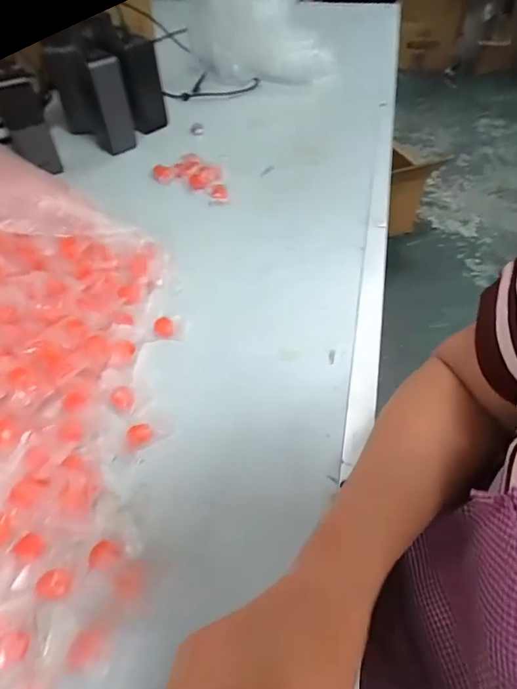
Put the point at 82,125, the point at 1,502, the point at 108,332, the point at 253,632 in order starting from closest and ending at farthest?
the point at 253,632 → the point at 1,502 → the point at 108,332 → the point at 82,125

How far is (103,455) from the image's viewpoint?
1.121 ft

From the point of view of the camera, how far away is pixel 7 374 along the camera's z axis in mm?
357

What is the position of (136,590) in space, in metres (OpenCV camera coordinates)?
(-0.081, 0.164, 0.278)

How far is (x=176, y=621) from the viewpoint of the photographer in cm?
27.6

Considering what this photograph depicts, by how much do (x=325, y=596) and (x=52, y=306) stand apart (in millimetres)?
334

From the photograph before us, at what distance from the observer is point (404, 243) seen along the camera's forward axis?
1.709m

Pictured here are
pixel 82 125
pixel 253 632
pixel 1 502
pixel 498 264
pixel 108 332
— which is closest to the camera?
pixel 253 632

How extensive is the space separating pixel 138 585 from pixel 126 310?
257 mm

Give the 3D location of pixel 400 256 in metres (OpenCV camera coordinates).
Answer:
(0.566, -0.352, 1.665)

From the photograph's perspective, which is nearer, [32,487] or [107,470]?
[32,487]

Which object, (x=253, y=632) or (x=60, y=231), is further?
(x=60, y=231)

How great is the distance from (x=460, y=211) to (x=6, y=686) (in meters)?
2.127

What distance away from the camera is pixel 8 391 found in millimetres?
352

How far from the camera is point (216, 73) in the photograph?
97.0cm

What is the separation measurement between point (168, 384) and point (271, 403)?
0.098m

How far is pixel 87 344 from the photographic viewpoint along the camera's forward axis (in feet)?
1.216

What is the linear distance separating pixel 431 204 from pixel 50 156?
5.802 feet

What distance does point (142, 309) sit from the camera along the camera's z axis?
443 millimetres

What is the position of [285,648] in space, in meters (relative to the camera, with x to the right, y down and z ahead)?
(0.012, 0.136, 0.186)

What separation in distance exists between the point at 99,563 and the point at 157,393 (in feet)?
0.483

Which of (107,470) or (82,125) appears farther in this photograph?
(82,125)

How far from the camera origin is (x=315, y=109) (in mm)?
910
